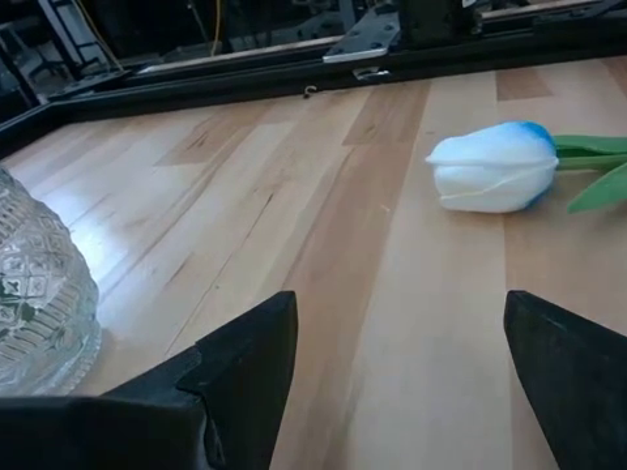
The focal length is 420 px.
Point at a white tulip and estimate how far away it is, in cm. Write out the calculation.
Location: (495, 163)
Edges: (436, 186), (556, 154)
Apparent size = sqrt((556 - 436)^2 + (186 - 154)^2) = 124 px
Physical size ≈ 4.3 cm
Depth = focal length * physical size / apparent size = 420 * 4.3 / 124 = 14.6 cm
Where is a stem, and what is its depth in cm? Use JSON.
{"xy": [600, 162], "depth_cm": 16.5}
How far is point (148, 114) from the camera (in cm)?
38.0
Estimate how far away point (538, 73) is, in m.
0.276
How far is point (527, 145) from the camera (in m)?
0.149
